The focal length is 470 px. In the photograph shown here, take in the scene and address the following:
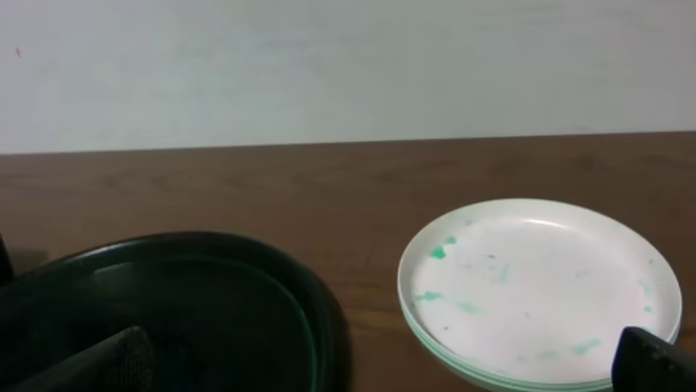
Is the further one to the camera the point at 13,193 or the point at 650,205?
the point at 13,193

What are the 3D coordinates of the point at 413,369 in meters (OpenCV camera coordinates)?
(0.042, 0.112, 0.295)

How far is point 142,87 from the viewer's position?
0.675 m

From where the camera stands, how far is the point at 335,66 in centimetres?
58.8

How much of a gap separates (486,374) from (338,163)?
14.12 inches

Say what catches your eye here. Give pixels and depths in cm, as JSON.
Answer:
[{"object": "top plate", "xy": [539, 294], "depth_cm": 31.9}]

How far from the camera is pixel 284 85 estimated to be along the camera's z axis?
24.34 inches

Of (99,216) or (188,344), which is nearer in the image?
(188,344)

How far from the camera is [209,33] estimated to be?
60.7 cm

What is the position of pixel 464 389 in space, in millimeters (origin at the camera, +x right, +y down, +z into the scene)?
(71, 117, 275)

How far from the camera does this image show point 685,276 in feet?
1.060

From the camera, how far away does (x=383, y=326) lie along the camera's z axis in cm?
33.1

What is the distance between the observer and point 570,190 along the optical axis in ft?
1.467

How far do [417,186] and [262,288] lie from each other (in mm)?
205

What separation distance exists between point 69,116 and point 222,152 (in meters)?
0.265

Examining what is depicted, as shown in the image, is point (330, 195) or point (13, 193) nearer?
point (330, 195)

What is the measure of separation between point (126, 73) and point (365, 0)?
359 mm

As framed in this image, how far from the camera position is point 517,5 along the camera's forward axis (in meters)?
0.503
